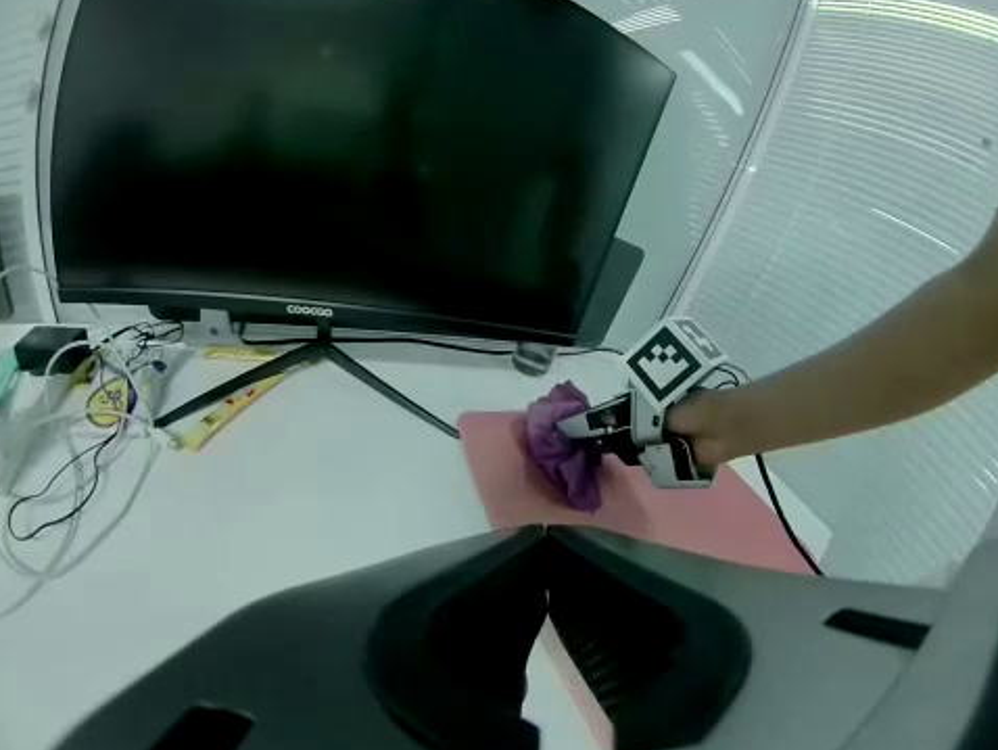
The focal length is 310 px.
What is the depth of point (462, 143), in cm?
24.0
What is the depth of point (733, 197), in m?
0.660
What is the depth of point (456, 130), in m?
0.231
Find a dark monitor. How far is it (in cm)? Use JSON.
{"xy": [358, 124], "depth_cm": 19.5}
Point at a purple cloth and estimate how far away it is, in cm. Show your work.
Pixel: (573, 462)
Endpoints: (531, 456), (592, 444)
Span in the image = sqrt((592 - 531)^2 + (456 - 444)^2) = 62 px
Actual span: about 7.5 cm
Depth = focal length * actual span / span in the image = 310 * 7.5 / 62 = 37.5 cm
